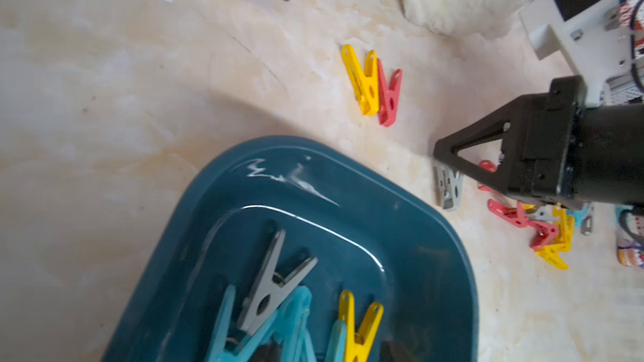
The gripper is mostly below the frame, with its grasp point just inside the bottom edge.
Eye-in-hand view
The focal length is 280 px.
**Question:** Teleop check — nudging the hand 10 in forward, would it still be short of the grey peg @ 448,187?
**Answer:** Nope

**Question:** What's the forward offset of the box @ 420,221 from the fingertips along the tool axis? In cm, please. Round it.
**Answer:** About 7 cm

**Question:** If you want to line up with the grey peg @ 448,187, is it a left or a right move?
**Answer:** Right

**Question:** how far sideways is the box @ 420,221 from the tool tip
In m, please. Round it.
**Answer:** 0.05 m to the right

